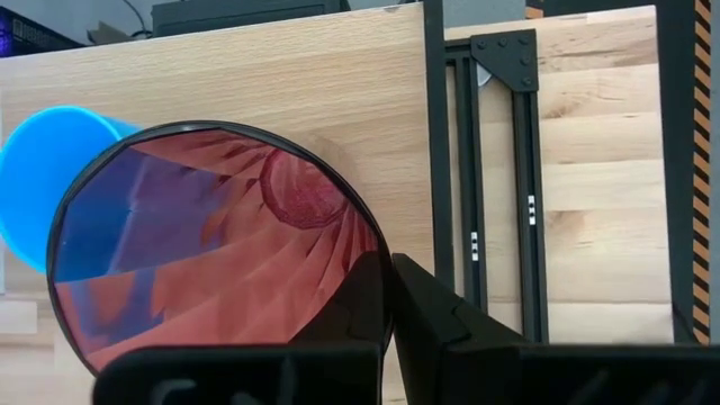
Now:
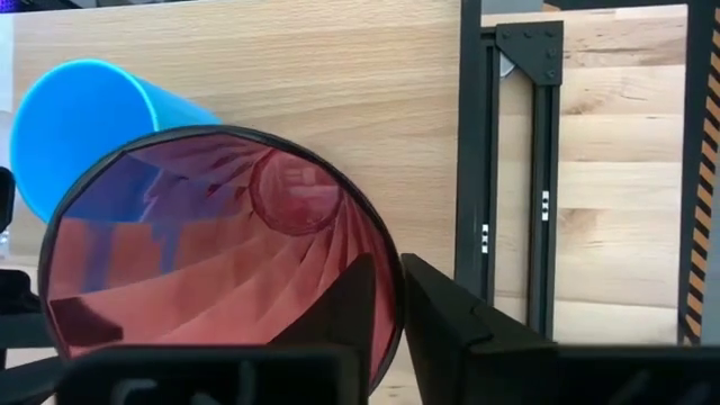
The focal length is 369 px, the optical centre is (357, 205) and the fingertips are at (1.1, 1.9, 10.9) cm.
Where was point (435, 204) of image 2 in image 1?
[416, 219]
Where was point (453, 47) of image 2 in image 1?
[421, 65]
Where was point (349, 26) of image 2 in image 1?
[320, 51]
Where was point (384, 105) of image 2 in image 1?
[359, 125]
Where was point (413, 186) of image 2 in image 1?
[393, 202]
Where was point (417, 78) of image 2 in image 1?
[389, 97]
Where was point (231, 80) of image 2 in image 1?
[211, 110]
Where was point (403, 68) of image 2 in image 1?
[374, 88]
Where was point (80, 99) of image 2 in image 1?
[60, 143]
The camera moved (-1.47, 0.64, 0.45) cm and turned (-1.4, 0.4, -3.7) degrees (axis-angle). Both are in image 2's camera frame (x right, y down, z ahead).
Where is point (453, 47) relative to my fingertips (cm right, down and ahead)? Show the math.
Match in image 1: (421, 65)
Lens distortion: small
Corrected for the turn = (421, 65) rotated by (1.4, -0.4, 3.7) degrees = (428, 59)
Disparity in x = 428 - 453 = -25 px
Pixels from centre = 428 - 357 = 71 px
Depth = (focal length · move right - pixels from centre · move ahead) / disparity = (369 · (-1.47) - 71 · 0.45) / (-25) = (-542.43 - 31.95) / (-25) = -574.38 / (-25) = 23.0 cm
Right of the camera = (x - centre x) · depth / focal length = (453 - 357) · 23.0 / 369 = 6.0 cm
Down from the camera = (y - centre y) · depth / focal length = (47 - 205) · 23.0 / 369 = -9.8 cm
From the fingertips = (right, down, depth) - fingertips = (6.0, -9.8, 23.0) - (1.1, 1.9, 10.9) = (4.9, -11.7, 12.1) cm
Would the fingertips close on that exact spot? no
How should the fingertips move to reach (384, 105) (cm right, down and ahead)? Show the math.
Match in image 1: (359, 125)
Lens distortion: small
Corrected for the turn = (359, 125) rotated by (1.4, -0.4, 3.7) degrees = (362, 116)
Disparity in x = 362 - 384 = -22 px
Pixels from centre = 362 - 357 = 5 px
Depth = (focal length · move right - pixels from centre · move ahead) / disparity = (369 · (-1.47) - 5 · 0.45) / (-22) = (-542.43 - 2.25) / (-22) = -544.68 / (-22) = 24.8 cm
Right of the camera = (x - centre x) · depth / focal length = (384 - 357) · 24.8 / 369 = 1.8 cm
Down from the camera = (y - centre y) · depth / focal length = (105 - 205) · 24.8 / 369 = -6.7 cm
From the fingertips = (right, down, depth) - fingertips = (1.8, -6.7, 24.8) - (1.1, 1.9, 10.9) = (0.7, -8.6, 13.9) cm
Would the fingertips close on that exact spot? no
